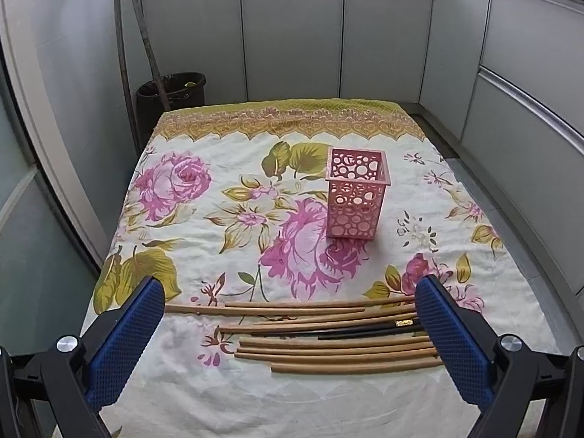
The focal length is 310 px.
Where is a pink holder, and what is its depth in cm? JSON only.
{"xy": [354, 202], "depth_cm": 37.9}
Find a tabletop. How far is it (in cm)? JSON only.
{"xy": [292, 427], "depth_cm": 22.6}
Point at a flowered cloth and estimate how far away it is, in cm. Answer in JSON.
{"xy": [171, 236], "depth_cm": 41.9}
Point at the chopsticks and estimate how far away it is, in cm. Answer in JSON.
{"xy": [331, 344], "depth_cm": 29.5}
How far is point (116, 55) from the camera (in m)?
0.81
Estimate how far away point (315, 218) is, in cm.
45.1
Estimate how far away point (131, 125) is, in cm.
83.5
